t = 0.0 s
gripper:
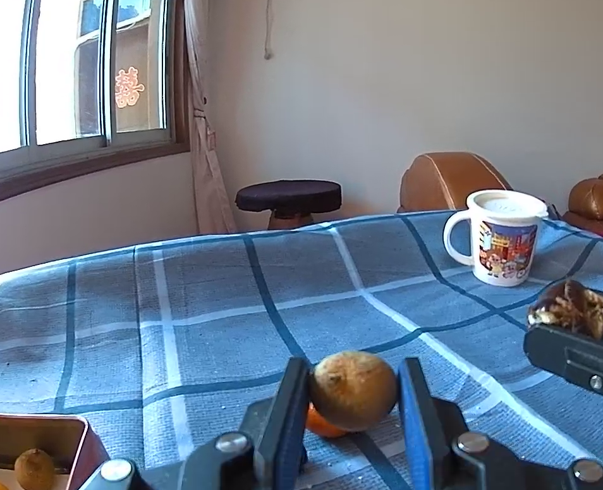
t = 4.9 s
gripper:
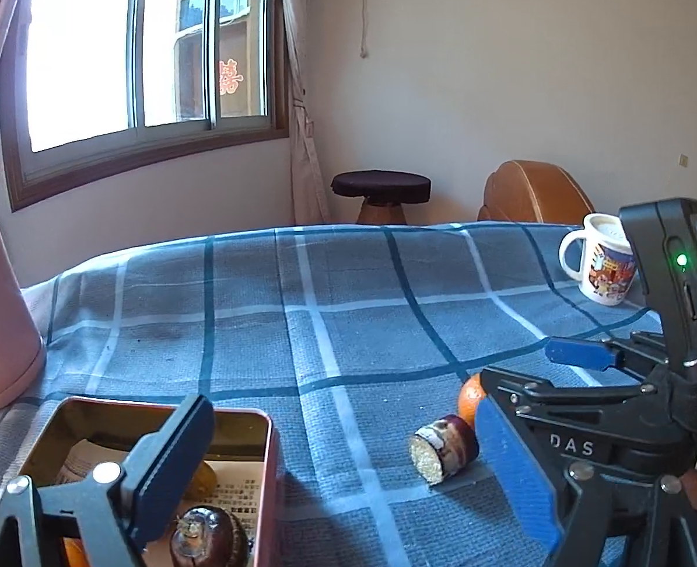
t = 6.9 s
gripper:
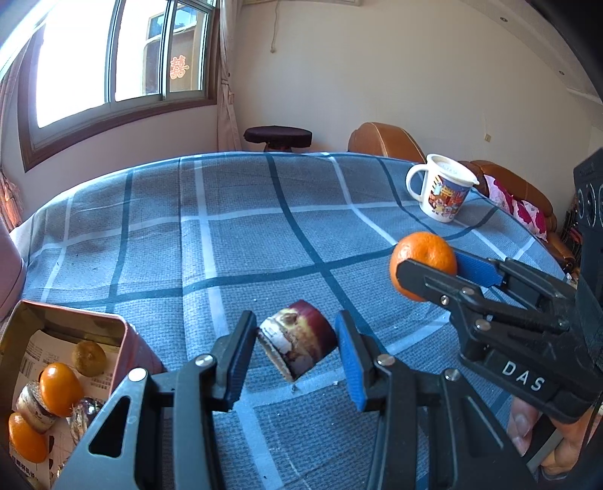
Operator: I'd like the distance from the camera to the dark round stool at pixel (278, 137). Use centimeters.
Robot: around 171.3 cm
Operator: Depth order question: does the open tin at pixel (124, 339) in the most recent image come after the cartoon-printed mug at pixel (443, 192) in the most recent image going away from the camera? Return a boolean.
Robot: false
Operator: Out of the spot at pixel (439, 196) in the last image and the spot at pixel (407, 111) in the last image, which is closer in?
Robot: the spot at pixel (439, 196) in the last image
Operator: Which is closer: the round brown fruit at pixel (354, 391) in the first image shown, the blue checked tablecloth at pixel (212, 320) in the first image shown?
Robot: the round brown fruit
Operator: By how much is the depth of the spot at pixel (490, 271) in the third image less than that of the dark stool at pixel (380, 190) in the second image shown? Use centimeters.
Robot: 186.4 cm
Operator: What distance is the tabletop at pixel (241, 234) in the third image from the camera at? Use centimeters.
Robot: around 25.0 cm
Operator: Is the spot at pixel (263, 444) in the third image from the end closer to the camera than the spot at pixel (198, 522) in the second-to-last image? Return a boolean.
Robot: true
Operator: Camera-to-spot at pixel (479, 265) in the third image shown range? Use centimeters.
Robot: around 12.2 cm
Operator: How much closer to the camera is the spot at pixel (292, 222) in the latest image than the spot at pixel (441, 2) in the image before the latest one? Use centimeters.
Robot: 153.9 cm
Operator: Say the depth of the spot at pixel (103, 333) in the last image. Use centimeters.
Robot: around 11.1 cm
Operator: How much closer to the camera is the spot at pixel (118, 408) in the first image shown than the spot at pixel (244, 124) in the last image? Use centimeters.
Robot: 188.7 cm
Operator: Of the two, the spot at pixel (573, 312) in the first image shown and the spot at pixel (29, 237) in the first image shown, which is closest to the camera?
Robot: the spot at pixel (573, 312) in the first image shown
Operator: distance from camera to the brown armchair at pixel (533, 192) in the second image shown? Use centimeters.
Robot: around 121.8 cm
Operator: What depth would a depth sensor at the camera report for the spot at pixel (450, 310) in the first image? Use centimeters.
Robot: around 36.8 cm
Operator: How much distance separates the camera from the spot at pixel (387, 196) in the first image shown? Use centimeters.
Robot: around 249.8 cm
